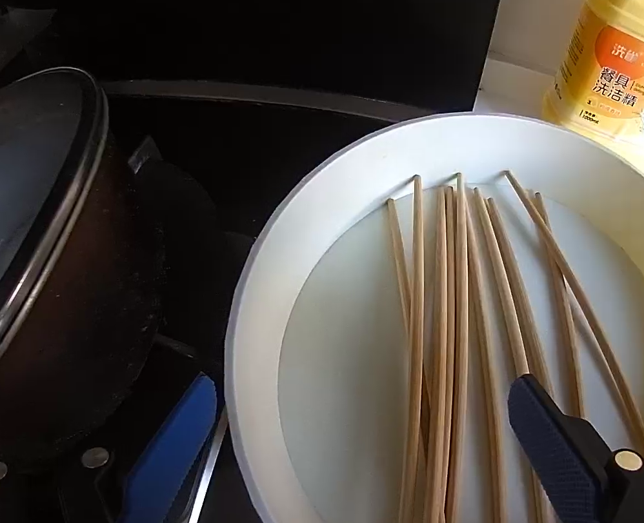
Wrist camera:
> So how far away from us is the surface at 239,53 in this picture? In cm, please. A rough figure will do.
Approx. 33 centimeters.
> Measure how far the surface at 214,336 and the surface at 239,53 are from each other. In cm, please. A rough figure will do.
Approx. 27 centimeters.
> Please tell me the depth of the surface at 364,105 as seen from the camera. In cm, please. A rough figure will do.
Approx. 33 centimeters.
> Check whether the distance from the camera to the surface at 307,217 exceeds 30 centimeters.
No.
